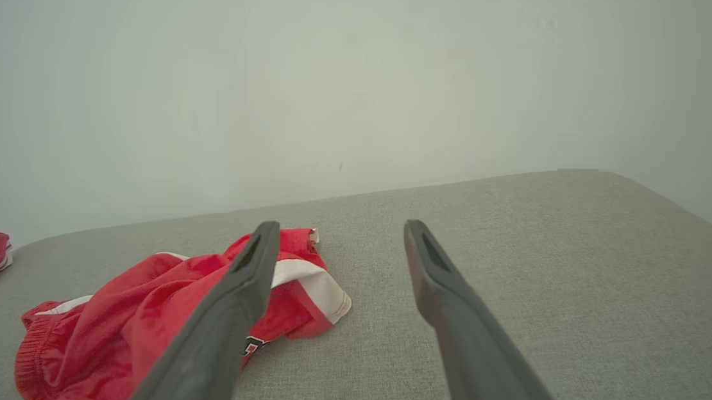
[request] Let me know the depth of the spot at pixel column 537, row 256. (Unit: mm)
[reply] I'd estimate 300 mm.
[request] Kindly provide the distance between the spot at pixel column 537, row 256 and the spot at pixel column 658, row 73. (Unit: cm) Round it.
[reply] Looks like 50 cm.
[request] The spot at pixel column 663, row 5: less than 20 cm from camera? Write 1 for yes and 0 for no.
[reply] 0
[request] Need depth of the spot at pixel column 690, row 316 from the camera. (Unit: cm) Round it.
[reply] Its depth is about 23 cm.
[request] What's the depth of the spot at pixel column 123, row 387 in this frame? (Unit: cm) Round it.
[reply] The depth is 22 cm.
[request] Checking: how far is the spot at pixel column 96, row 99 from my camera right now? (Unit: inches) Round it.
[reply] That's 23 in.
